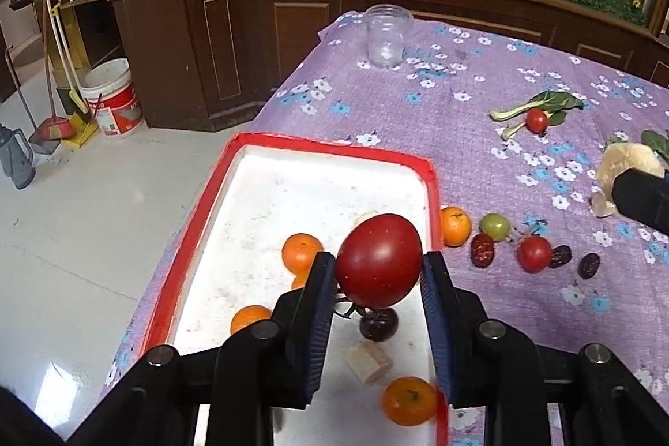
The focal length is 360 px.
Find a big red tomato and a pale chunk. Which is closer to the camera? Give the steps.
Big red tomato: pixel (378, 259), depth: about 10.8 cm
Pale chunk: pixel (369, 362), depth: about 21.0 cm
Compare the depths: 10.8 < 21.0
Answer: big red tomato
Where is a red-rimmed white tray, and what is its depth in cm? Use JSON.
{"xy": [234, 162], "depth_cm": 34.0}
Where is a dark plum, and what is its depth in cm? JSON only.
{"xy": [378, 324], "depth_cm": 23.2}
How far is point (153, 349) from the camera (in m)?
0.065
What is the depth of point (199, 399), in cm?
6.3
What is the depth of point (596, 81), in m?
0.613
